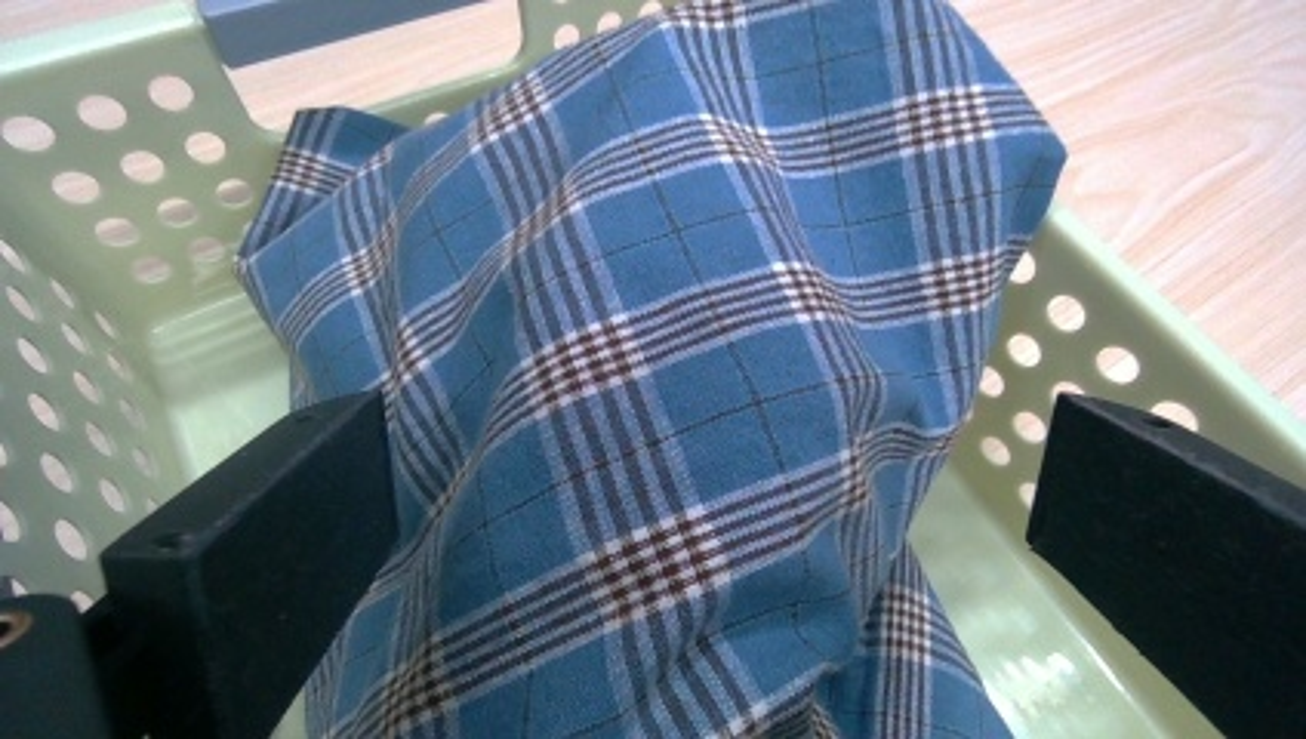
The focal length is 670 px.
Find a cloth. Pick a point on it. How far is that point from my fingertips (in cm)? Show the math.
Where the fingertips would meet: pixel (709, 414), depth ≈ 11.4 cm
Cloth: pixel (679, 401), depth ≈ 10.0 cm
Ahead = object depth - fingertip depth = 10.0 - 11.4 = -1.4 cm
Right of the fingertips ≈ -0.6 cm
Down from the fingertips ≈ -0.3 cm
Total distance = sqrt(ahead^2 + right^2 + down^2) = sqrt((-1.4)^2 + (-0.6)^2 + (-0.3)^2) = 1.6 cm
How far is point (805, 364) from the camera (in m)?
0.103
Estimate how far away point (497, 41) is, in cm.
29.0
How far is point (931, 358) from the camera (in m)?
0.134
